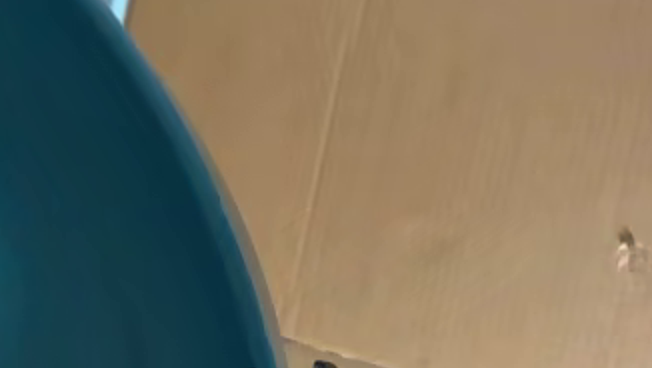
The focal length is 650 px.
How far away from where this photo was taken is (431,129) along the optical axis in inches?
16.96

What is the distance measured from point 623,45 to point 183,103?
0.295 metres

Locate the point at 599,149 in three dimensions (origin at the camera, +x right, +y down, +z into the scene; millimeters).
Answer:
(163, -21, 404)

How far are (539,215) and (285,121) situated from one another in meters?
0.178

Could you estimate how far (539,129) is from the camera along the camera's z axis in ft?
1.357

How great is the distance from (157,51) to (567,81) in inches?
11.32

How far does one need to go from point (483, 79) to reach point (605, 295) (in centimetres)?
15.1

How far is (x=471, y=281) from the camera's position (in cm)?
42.1

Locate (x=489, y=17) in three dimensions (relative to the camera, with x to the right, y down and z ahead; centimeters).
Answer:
(10.4, -10.7, 42.5)

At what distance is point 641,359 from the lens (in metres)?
0.394

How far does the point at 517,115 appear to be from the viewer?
1.370 feet

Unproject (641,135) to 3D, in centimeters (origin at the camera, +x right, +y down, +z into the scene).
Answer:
(18.6, -2.9, 39.9)

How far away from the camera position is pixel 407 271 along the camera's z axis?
1.413 feet

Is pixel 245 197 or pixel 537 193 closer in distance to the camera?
pixel 537 193

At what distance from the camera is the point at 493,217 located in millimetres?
418

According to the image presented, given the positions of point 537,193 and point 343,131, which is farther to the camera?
point 343,131

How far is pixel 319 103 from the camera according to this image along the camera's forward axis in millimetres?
451

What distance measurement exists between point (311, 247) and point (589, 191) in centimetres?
17.9

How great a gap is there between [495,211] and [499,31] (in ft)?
0.376

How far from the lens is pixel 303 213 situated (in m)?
0.450
